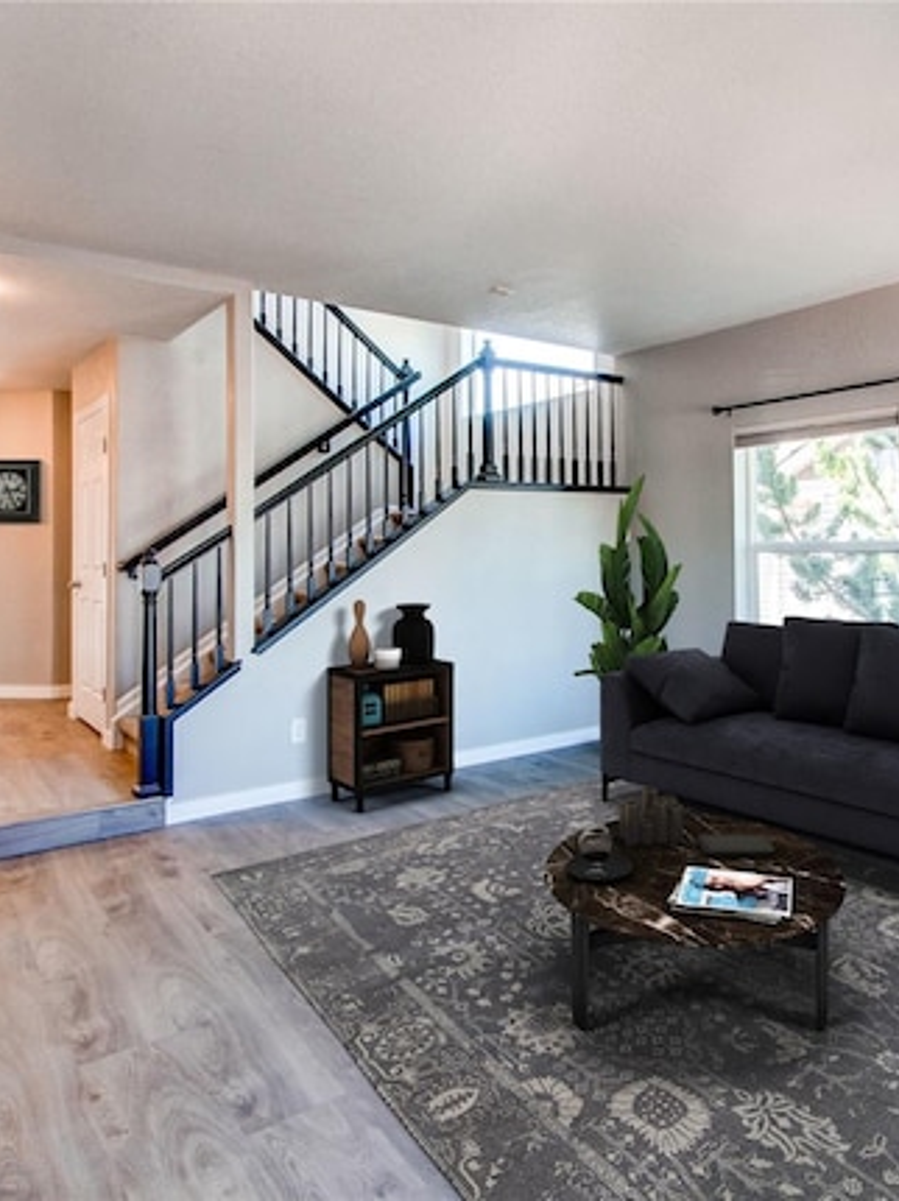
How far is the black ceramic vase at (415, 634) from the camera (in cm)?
498.4
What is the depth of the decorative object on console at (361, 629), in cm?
480.1
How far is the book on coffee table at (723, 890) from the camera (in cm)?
239.5
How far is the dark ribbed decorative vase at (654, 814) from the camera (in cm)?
282.6
